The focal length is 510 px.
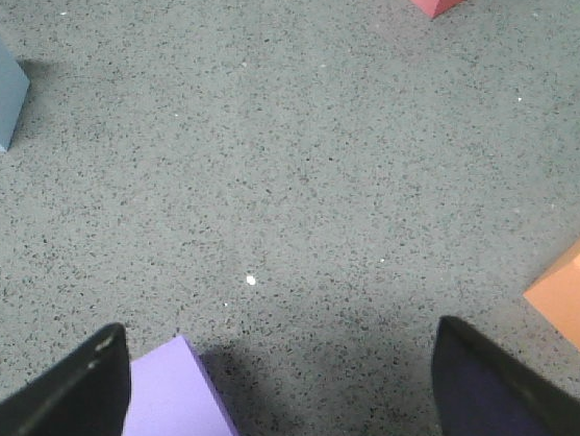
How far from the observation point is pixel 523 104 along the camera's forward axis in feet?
1.25

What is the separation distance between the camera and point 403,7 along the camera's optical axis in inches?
16.37

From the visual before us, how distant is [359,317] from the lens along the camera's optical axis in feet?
1.02

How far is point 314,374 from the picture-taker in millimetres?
296

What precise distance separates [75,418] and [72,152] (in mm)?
298

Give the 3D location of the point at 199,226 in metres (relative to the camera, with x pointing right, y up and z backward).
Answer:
(-0.059, -0.006, -0.331)

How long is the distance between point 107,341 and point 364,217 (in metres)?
0.25

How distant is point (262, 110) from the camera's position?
37.1 centimetres

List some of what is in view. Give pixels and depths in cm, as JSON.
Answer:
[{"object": "lilac cube", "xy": [176, 419], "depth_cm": 22.7}]

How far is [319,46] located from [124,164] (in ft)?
0.56

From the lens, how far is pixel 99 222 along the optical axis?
13.01 inches

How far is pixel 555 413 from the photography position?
0.08 metres

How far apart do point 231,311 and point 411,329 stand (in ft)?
0.36

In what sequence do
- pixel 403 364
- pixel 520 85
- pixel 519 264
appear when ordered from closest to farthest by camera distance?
pixel 403 364 < pixel 519 264 < pixel 520 85

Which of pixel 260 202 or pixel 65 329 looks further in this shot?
pixel 260 202

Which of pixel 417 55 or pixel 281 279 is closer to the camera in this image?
pixel 281 279

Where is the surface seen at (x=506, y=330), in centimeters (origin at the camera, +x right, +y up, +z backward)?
(12.9, -6.7, -31.1)

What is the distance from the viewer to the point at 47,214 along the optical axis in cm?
33.2
